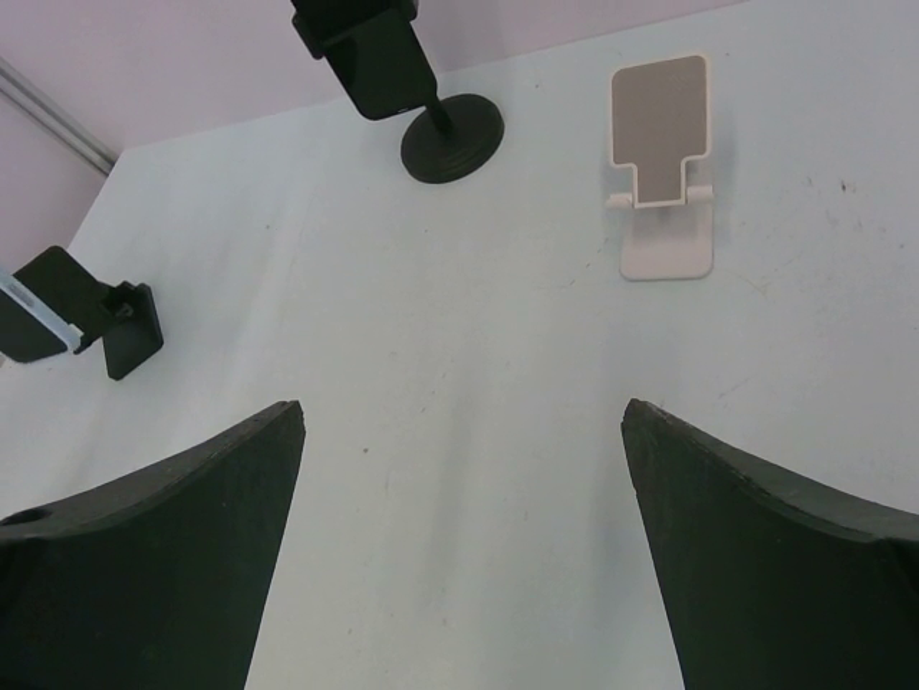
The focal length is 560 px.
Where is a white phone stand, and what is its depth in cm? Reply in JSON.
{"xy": [662, 99], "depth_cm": 36.7}
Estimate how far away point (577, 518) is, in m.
0.37
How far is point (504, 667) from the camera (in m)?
0.34
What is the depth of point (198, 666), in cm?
9.3
